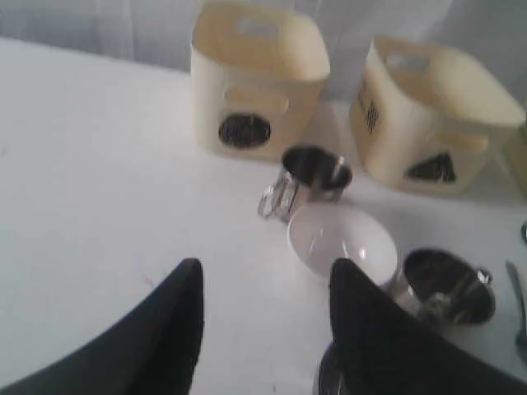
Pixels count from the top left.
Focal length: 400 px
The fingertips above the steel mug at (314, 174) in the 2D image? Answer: No.
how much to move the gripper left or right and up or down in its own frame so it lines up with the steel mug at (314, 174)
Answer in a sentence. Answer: The in-plane displacement from the gripper axis to the steel mug at (314, 174) amounts to 6.1 centimeters to the right and 9.4 centimeters down.
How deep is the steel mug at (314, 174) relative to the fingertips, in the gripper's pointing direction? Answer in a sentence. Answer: The approach-axis offset between the TCP and the steel mug at (314, 174) is 35.8 centimeters.
